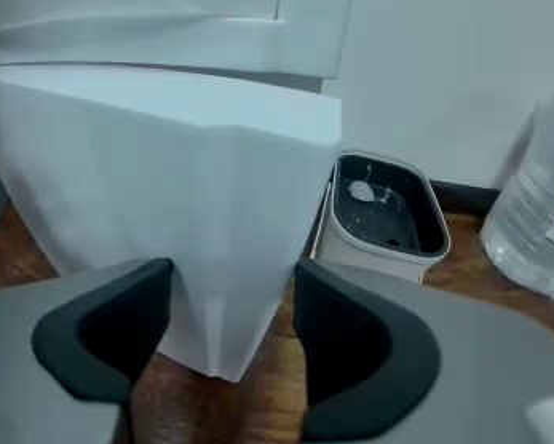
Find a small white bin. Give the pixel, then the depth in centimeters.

(x=377, y=214), 42 cm

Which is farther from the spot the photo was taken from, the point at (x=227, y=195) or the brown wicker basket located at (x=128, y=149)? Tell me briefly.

This photo doesn't show any brown wicker basket.

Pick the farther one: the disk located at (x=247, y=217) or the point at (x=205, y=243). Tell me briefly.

I don't see any disk in this image.

